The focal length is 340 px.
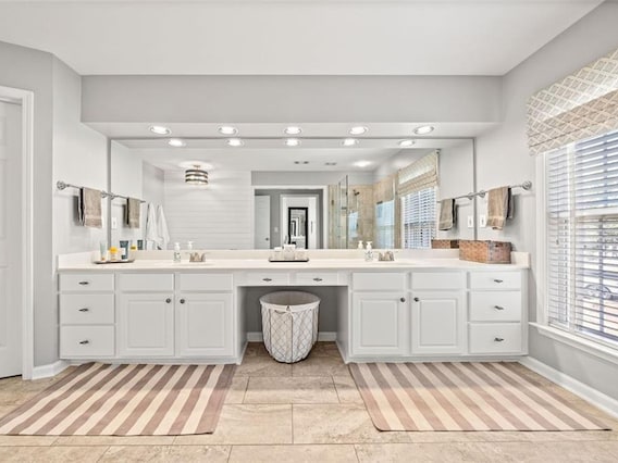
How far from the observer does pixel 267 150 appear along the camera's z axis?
3062mm

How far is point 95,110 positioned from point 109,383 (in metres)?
2.07

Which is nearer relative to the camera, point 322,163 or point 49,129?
point 49,129

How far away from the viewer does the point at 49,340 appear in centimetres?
236

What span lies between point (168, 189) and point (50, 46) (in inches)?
50.1

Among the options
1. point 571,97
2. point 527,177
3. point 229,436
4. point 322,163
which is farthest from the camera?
point 322,163

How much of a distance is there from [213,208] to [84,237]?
1075mm

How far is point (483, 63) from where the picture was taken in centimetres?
264

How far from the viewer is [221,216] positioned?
301cm

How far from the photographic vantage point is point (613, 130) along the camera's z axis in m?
1.96

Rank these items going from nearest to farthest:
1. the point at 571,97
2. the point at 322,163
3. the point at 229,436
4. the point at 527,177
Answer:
the point at 229,436
the point at 571,97
the point at 527,177
the point at 322,163

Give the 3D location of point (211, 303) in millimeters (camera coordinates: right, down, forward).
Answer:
(-739, 547, 2531)

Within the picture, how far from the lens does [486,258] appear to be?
9.07 feet

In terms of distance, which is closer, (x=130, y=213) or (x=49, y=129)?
(x=49, y=129)

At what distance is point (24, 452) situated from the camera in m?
1.56

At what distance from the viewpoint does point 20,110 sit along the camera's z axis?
2.32 metres

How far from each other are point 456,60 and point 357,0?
104 centimetres

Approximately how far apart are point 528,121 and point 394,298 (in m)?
1.62

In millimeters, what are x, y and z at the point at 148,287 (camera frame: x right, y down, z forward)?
(-1207, 421, 2494)

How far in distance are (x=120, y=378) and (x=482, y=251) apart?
2902 millimetres

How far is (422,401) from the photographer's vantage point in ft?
6.88

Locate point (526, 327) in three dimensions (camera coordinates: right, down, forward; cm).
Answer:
(165, 74, 267)

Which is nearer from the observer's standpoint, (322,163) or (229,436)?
(229,436)
